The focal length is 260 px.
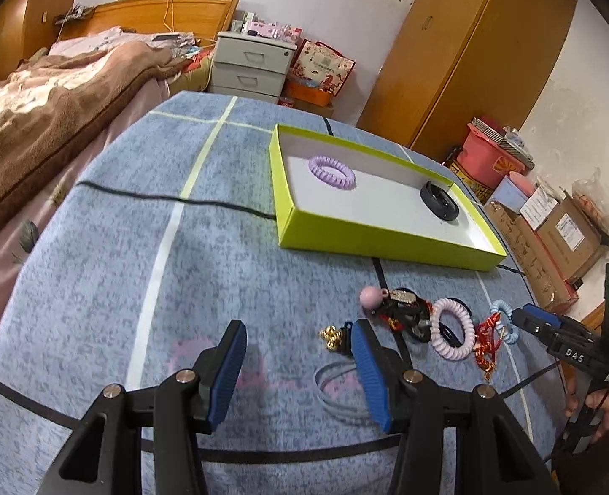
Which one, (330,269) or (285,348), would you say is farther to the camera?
(330,269)

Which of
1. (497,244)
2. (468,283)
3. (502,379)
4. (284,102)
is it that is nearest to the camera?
(502,379)

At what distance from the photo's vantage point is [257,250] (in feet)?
0.555

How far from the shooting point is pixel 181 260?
0.475ft

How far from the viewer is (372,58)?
139.2cm

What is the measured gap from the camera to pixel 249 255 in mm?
165

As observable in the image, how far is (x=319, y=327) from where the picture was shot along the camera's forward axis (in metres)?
0.149

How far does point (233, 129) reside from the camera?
282 mm

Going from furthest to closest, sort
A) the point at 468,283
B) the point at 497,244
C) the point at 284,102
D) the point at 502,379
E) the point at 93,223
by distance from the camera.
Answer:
the point at 284,102, the point at 497,244, the point at 468,283, the point at 502,379, the point at 93,223

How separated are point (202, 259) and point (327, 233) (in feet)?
0.273

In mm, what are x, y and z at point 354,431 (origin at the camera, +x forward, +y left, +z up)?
(108, -26, -95)

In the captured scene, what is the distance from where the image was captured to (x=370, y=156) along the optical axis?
30.0 cm

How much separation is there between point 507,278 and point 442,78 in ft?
3.263

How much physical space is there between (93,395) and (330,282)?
0.158 meters

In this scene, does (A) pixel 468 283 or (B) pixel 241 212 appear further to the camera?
(A) pixel 468 283

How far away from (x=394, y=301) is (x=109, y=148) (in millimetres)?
285

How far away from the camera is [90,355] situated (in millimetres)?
87

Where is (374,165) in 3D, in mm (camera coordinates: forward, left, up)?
(307, -88, 104)

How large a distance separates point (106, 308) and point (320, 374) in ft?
0.401

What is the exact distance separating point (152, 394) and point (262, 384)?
0.061 meters

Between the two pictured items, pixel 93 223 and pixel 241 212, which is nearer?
pixel 93 223

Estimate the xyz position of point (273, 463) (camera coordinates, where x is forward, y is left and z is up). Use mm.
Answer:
(87, 13, -97)

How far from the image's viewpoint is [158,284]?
129mm
